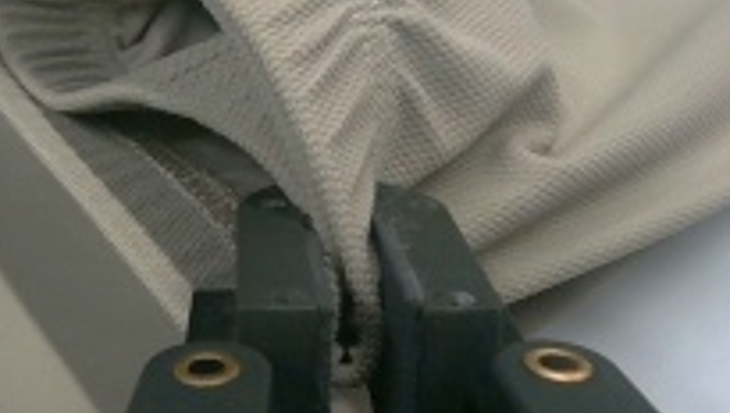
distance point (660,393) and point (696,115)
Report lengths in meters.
approx 0.065 meters
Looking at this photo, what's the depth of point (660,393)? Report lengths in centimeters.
I'd say 15.0 centimeters.
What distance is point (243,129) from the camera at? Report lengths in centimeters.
Depth: 11.3 centimeters.
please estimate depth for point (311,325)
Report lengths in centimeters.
It's 7.9 centimeters away.
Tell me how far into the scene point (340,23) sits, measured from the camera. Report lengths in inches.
About 4.2 inches from the camera.
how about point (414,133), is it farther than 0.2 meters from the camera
No
